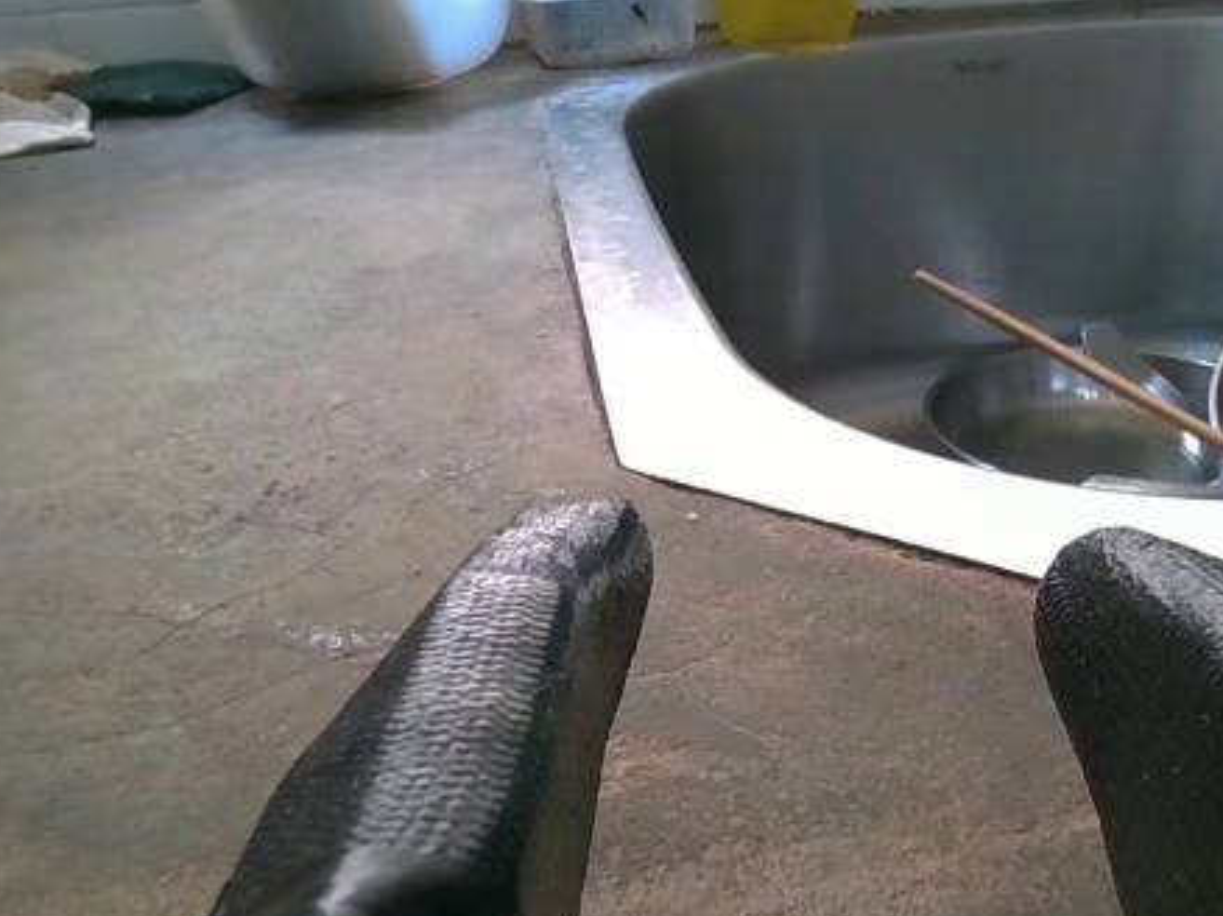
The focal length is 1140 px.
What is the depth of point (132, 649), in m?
0.154
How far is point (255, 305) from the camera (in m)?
0.274
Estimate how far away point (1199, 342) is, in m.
0.615
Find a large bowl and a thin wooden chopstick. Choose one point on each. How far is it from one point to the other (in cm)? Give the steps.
Large bowl: at (403, 23), depth ≈ 46.8 cm
Thin wooden chopstick: at (942, 289), depth ≈ 60.4 cm
Offset in the image plane ≈ 26.0 cm
Depth offset = 60.4 − 46.8 = 13.6 cm
Total distance = √(offset in the image plane² + depth offset²) = √(26.0² + 13.6²) = 29.3 cm
